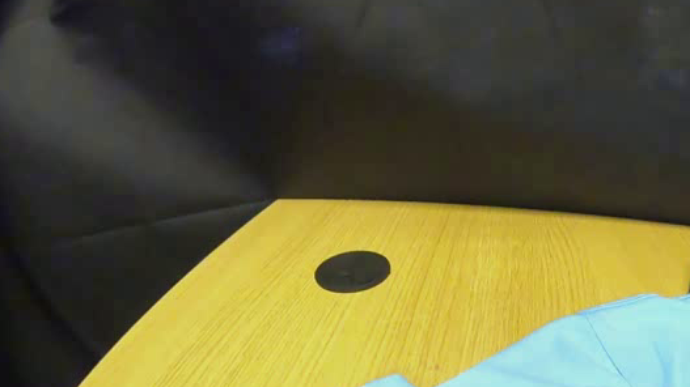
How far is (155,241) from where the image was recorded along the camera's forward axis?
48.2 cm

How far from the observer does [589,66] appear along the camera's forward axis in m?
0.285

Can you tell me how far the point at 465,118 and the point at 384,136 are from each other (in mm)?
72

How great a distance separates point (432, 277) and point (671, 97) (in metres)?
0.262

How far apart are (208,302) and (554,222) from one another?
0.276 m

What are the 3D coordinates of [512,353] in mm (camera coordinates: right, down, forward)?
(78, 86, 173)

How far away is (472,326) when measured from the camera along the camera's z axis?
204mm

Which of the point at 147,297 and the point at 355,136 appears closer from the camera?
the point at 355,136

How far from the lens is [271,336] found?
8.72 inches

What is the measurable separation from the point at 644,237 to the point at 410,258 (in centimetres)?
19.5

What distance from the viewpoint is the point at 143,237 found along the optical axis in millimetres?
488

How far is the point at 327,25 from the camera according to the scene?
1.139 ft

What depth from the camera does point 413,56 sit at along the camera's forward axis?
0.333 metres

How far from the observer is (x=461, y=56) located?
12.58 inches

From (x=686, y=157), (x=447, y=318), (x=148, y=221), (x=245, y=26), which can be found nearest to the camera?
(x=447, y=318)

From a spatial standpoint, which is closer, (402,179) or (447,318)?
(447,318)

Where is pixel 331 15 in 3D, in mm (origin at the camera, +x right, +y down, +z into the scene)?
(-24, -180, 343)

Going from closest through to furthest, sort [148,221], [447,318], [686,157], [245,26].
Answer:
[447,318] → [686,157] → [245,26] → [148,221]

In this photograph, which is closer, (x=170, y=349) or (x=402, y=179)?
(x=170, y=349)

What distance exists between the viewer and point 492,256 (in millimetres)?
271

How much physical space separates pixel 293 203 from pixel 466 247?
19.1 cm

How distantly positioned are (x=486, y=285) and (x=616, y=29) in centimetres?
25.8

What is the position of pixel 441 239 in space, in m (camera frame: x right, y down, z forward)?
(0.072, 0.039, 0.304)
